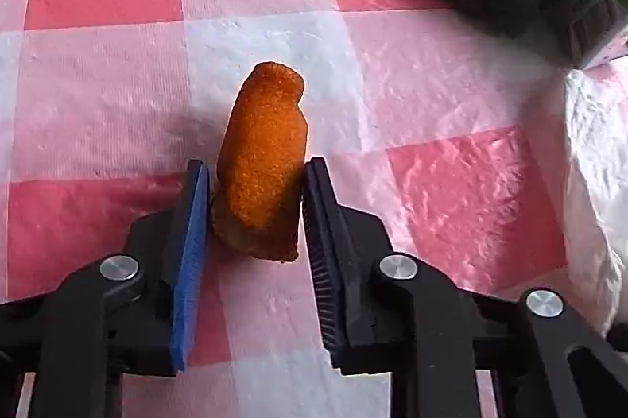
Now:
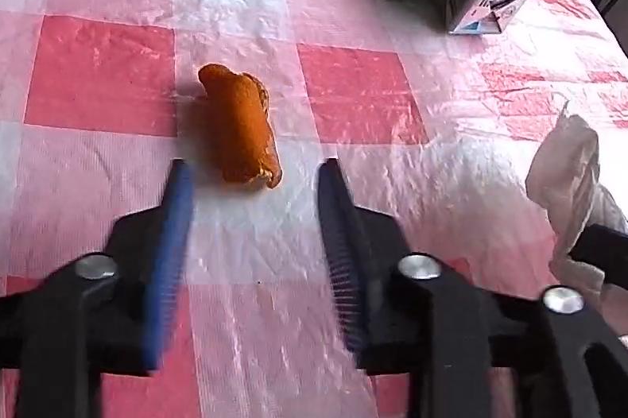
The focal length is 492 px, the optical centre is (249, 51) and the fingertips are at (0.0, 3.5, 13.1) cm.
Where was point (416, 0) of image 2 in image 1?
[535, 34]
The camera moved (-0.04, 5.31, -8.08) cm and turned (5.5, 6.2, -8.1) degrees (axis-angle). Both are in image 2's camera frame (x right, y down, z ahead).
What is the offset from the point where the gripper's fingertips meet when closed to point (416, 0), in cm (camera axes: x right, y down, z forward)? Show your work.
Match in image 1: (535, 34)
Lens distortion: large, but it has little effect on this depth
With the camera's turn undone = (535, 34) rotated by (-5.5, -6.2, 8.1) degrees = (465, 116)
Parallax in y = 116 - 0 = 116 px
Pixels from centre = 116 - 51 = 65 px
Depth = (focal length · move down - pixels from centre · move ahead) / parallax = (492 · 5.31 - 65 · (-8.08)) / 116 = (2612.52 - (-525.2)) / 116 = 3137.72 / 116 = 27.0 cm
Right of the camera ≈ 9.6 cm
Down from the camera ≈ -2.9 cm
Offset = (right, down, depth) - fingertips = (9.6, -2.9, 27.0) - (0.0, 3.5, 13.1) = (9.6, -6.4, 13.9) cm
Between the fingers? no
